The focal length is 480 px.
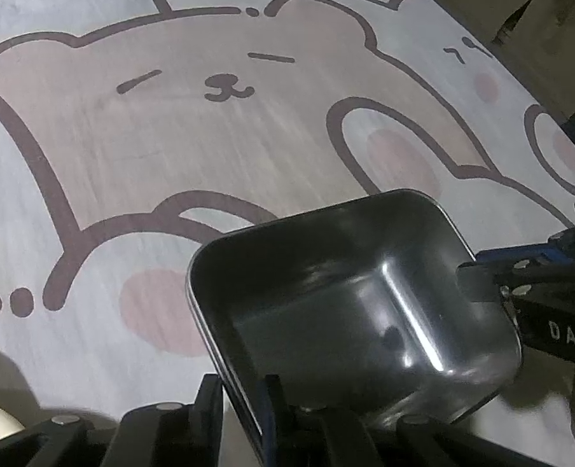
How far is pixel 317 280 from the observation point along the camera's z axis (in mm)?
224

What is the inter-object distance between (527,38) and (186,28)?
2.377 m

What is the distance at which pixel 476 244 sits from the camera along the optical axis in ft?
0.975

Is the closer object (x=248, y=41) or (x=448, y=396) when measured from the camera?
(x=448, y=396)

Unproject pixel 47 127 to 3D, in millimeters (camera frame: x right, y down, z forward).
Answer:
(-142, -67, 256)

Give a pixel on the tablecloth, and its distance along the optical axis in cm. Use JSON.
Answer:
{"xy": [131, 130], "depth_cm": 27.1}

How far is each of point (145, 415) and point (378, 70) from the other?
1.133 ft

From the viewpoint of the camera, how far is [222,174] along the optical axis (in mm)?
270

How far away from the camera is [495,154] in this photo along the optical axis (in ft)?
1.177

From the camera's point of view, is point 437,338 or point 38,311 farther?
point 437,338

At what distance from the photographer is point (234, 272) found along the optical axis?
0.642 feet

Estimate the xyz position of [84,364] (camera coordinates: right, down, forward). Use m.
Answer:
(-0.090, 0.058, 0.192)

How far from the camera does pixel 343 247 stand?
0.729 feet

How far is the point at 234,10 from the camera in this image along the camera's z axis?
37.2 centimetres

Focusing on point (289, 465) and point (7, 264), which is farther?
point (7, 264)

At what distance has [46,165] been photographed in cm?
24.2

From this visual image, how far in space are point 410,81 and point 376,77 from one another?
0.033m

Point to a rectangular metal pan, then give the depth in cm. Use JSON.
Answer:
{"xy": [364, 305], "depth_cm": 22.8}

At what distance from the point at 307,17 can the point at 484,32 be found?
7.838 ft
